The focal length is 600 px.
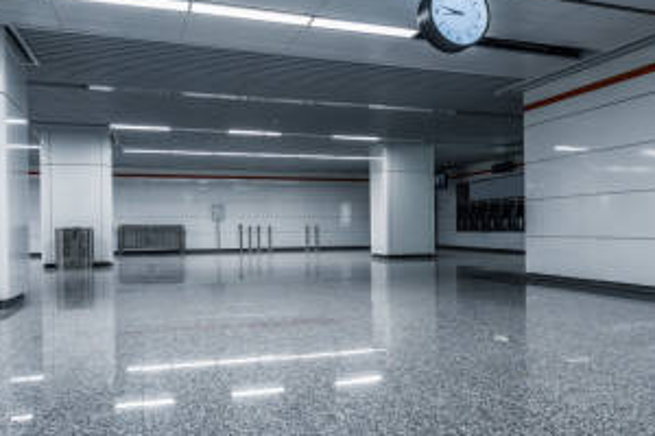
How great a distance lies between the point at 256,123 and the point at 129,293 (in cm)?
652

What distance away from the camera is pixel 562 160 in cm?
1030

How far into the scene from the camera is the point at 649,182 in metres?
8.42

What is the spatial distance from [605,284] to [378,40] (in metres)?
5.20

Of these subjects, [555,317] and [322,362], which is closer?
[322,362]

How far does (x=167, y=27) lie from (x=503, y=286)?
6.74 meters

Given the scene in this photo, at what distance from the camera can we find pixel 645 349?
4756 mm

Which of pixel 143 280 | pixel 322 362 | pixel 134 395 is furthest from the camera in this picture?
pixel 143 280

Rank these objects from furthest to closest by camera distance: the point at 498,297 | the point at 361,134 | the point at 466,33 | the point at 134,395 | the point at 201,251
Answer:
the point at 201,251 → the point at 361,134 → the point at 498,297 → the point at 466,33 → the point at 134,395

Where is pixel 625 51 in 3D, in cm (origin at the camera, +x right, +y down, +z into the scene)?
(458, -255, 886)

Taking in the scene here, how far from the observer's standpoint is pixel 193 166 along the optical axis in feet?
83.7

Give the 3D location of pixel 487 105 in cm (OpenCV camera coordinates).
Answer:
(368, -253, 1339)

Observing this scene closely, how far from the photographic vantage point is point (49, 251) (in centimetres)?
1724

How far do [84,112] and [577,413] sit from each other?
13.9m

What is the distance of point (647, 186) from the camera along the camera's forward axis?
845cm

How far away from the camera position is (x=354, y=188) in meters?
29.0

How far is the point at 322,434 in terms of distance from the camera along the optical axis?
299 cm

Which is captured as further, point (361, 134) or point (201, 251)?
point (201, 251)

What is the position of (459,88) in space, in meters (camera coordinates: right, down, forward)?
(2.63, -2.53, 11.67)

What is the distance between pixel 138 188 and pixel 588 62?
21.3 metres

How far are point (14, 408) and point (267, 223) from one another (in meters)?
24.3

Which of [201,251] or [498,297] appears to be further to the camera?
[201,251]

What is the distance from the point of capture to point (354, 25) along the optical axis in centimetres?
815
